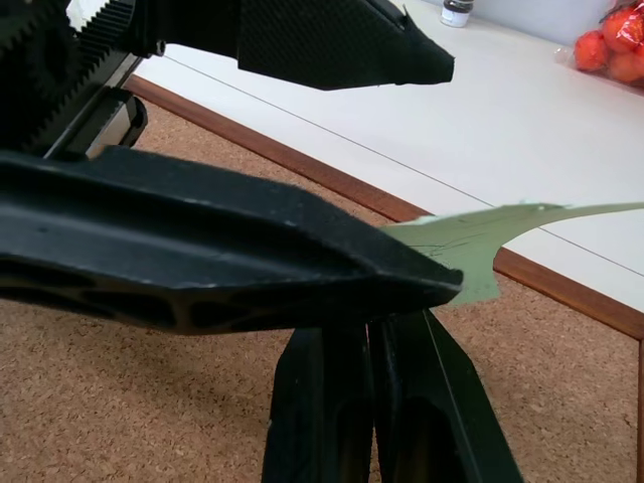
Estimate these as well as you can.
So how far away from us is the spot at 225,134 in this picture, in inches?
It's roughly 10.1 inches from the lens.
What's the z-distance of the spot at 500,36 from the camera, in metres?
Somewhere near 0.495 metres.
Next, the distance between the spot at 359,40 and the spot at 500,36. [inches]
Around 19.9 inches.
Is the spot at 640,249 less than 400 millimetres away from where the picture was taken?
yes
